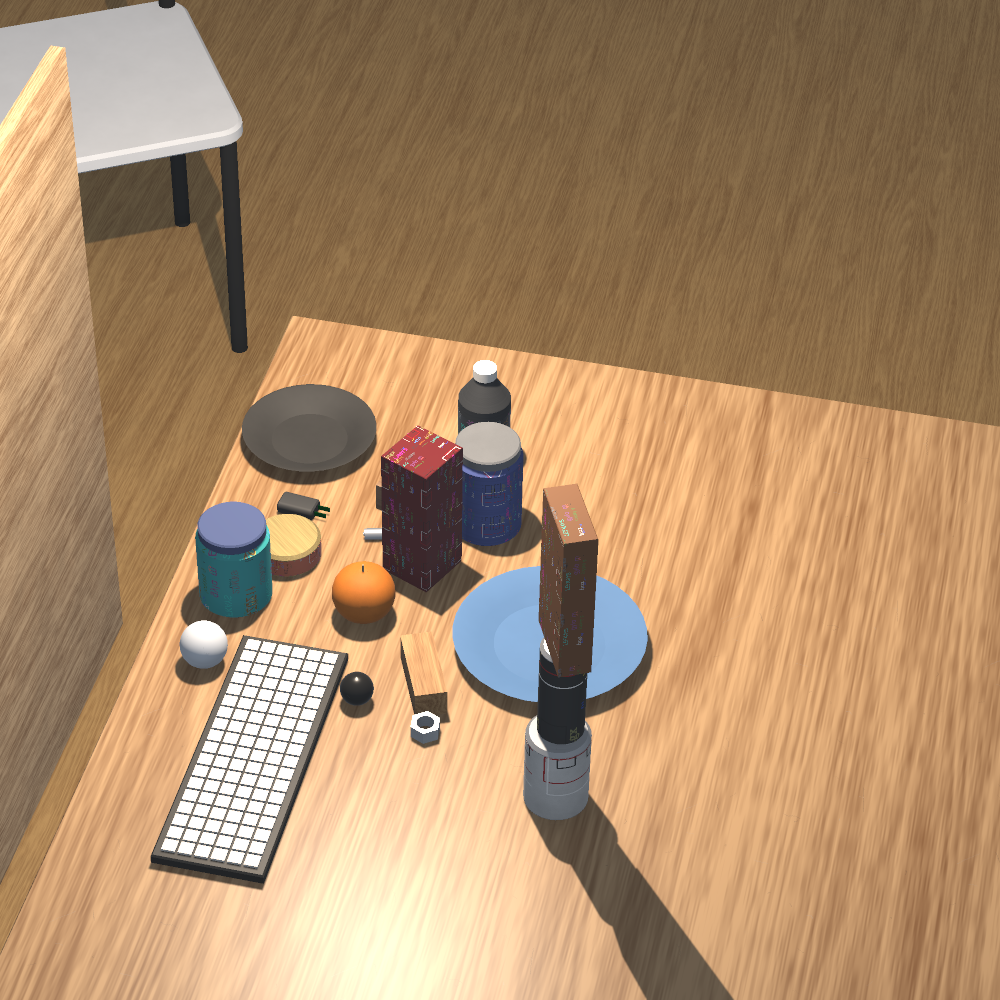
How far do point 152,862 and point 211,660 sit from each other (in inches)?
11.61

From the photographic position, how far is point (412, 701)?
3.33m

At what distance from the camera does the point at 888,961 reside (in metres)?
3.07

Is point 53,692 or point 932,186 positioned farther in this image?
point 932,186

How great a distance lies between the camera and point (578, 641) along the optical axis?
118.50 inches

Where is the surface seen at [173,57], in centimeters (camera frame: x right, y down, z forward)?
(-54.2, -73.4, 473.0)

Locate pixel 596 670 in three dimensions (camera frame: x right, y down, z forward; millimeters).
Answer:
(115, 202, 3384)

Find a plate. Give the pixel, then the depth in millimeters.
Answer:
(514, 635), 3428 millimeters

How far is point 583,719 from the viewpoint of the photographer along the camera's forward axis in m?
3.14

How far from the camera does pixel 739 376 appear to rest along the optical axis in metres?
4.86

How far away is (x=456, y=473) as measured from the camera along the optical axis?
3.42 metres

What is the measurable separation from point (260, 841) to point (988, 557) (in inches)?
39.53

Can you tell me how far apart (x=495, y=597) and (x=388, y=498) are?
17.9 centimetres

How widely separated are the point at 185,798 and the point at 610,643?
555mm

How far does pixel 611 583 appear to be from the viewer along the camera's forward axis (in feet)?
11.39

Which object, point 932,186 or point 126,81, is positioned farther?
point 932,186

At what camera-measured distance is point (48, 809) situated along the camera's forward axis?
4103mm

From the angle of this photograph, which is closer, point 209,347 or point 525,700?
point 525,700

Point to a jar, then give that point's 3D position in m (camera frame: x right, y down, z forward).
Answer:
[491,483], at (-0.010, -0.020, 3.473)
